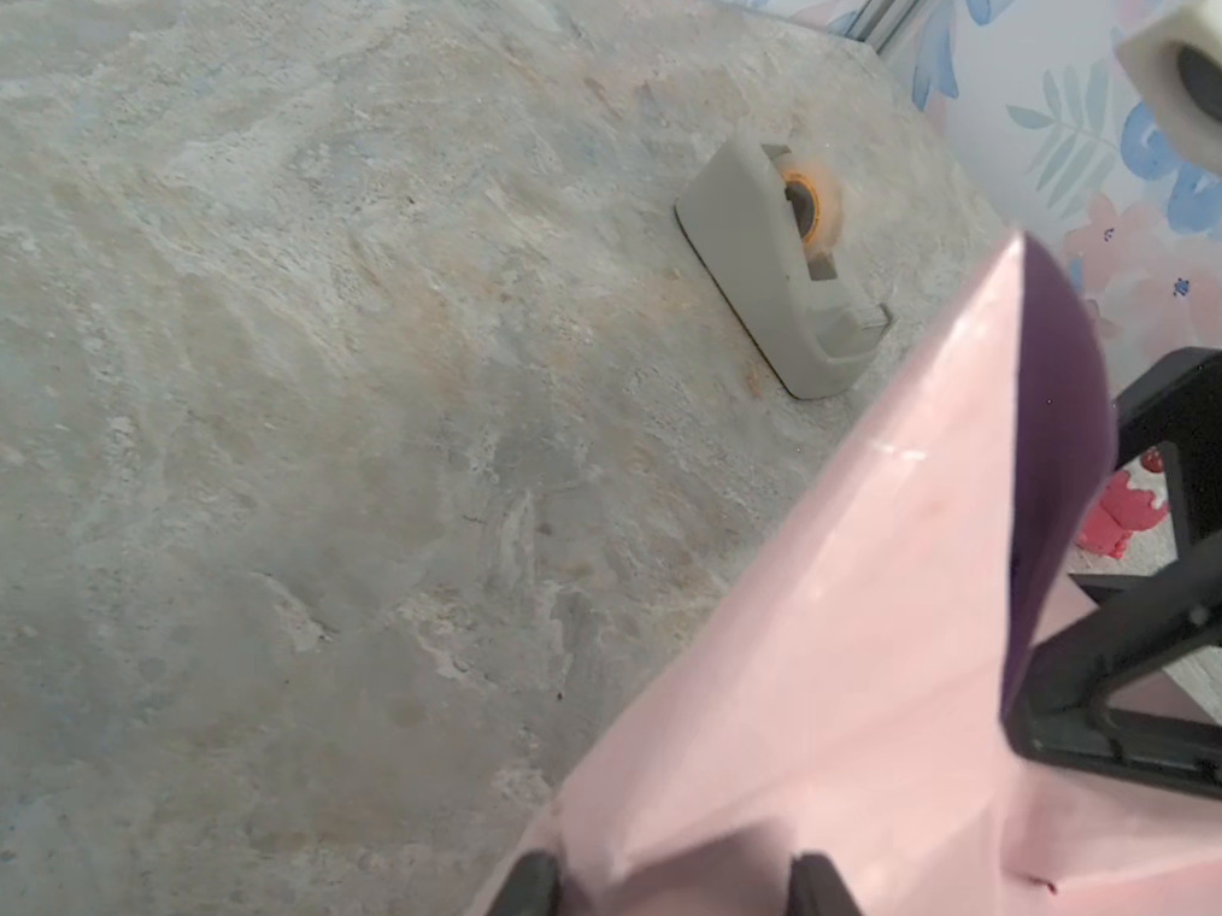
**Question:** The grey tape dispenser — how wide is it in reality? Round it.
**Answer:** Approx. 0.06 m

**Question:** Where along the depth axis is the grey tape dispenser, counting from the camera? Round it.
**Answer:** Approx. 0.37 m

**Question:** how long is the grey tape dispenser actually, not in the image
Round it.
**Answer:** Approx. 0.12 m

